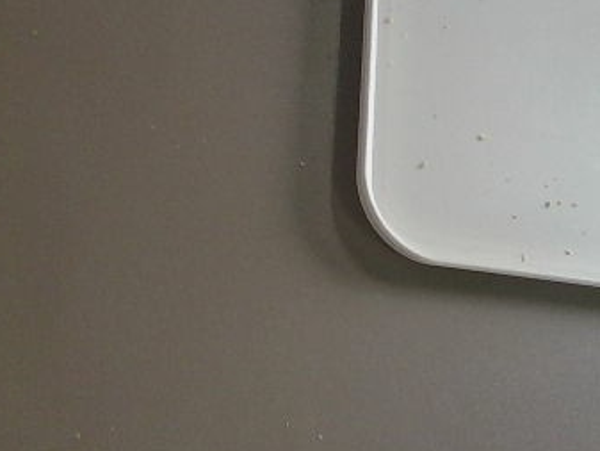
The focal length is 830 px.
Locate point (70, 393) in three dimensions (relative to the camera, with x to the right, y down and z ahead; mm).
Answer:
(-73, 53, 278)

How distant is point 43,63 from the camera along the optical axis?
0.980ft

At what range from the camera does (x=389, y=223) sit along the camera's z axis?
330 mm

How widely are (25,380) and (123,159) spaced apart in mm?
81

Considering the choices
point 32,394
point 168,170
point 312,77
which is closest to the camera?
point 32,394

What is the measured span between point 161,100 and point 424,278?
0.407ft

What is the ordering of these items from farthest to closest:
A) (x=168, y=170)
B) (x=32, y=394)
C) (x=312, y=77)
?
(x=312, y=77)
(x=168, y=170)
(x=32, y=394)

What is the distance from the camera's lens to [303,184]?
0.323 metres

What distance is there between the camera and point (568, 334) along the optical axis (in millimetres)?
352

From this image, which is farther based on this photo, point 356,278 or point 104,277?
point 356,278

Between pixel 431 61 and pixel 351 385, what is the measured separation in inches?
5.67

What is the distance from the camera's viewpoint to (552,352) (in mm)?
347

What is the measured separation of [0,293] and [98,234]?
1.41 inches

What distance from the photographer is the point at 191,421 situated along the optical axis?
289mm

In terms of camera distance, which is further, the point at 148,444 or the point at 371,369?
the point at 371,369

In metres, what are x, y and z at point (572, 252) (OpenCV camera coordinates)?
(0.121, 0.012, 0.361)

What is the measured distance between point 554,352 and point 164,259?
168 millimetres

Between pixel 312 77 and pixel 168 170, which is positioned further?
pixel 312 77

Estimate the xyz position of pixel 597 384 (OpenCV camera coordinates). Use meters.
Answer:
(0.128, 0.069, 0.351)

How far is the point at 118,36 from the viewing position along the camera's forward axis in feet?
1.018

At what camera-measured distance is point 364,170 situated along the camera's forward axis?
32.2 centimetres

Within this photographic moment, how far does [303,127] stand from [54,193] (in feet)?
0.318

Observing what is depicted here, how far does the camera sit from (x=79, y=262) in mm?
288
